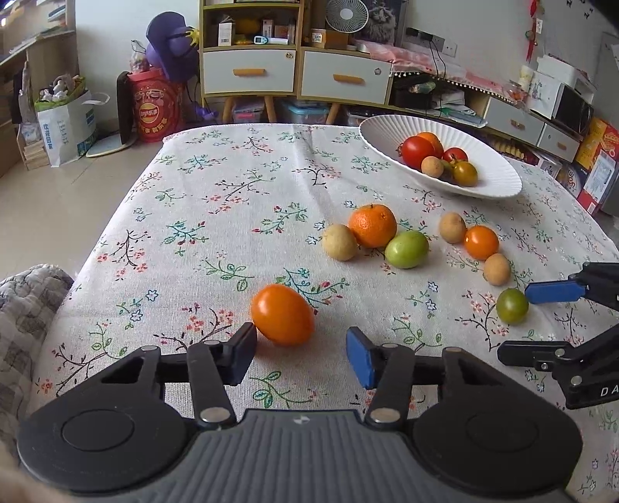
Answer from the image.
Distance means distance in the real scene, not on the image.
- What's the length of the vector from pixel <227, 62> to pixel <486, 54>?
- 138.8 cm.
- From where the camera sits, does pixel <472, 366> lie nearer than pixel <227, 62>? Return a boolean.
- True
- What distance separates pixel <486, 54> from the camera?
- 102.4 cm.
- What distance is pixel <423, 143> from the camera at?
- 28.3 cm.
